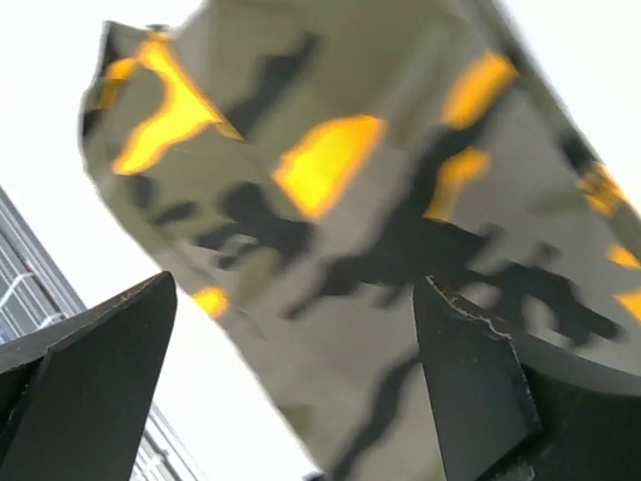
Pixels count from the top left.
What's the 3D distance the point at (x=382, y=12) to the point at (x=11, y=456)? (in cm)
26.9 centimeters.

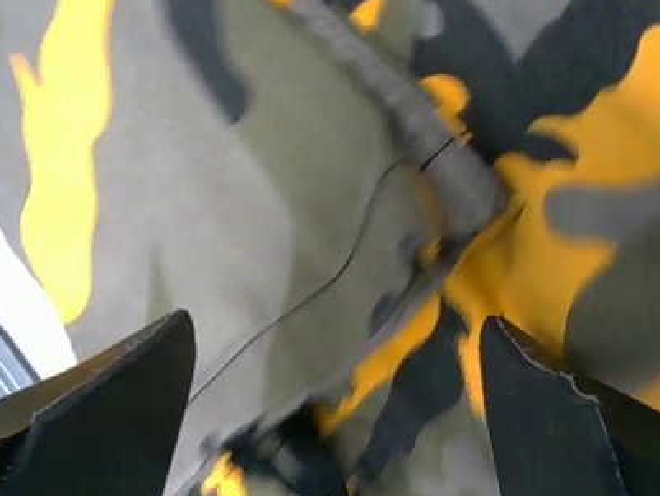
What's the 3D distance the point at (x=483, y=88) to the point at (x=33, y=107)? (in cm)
18.6 centimeters.

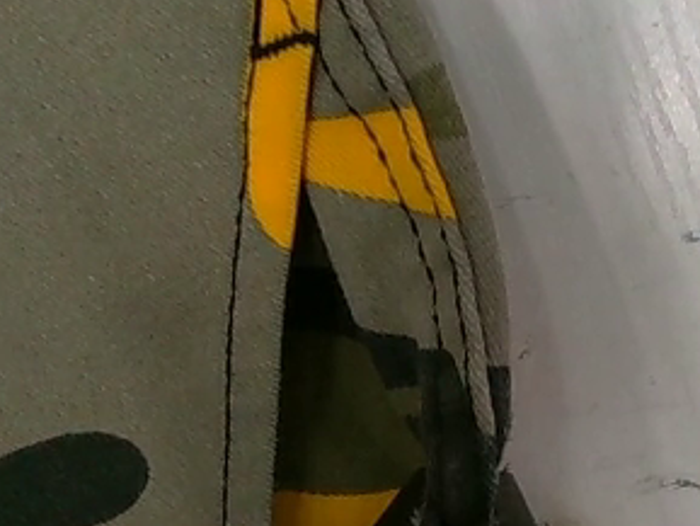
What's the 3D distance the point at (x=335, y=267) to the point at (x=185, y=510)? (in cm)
5.0 centimeters.

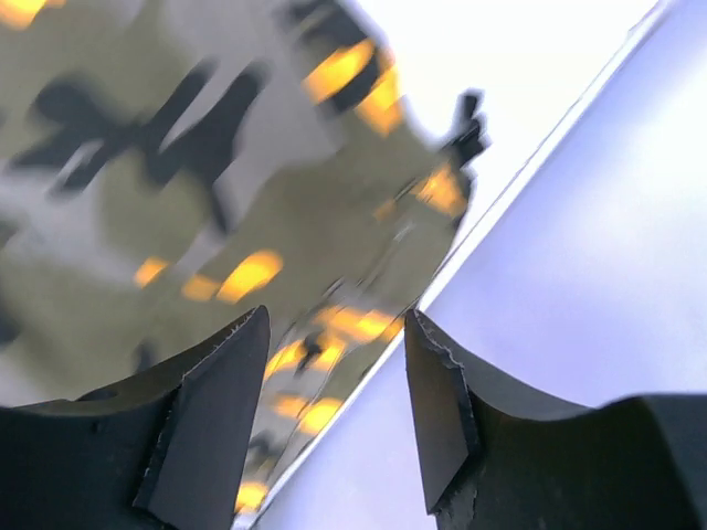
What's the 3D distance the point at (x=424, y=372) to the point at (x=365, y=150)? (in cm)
16.1 centimeters.

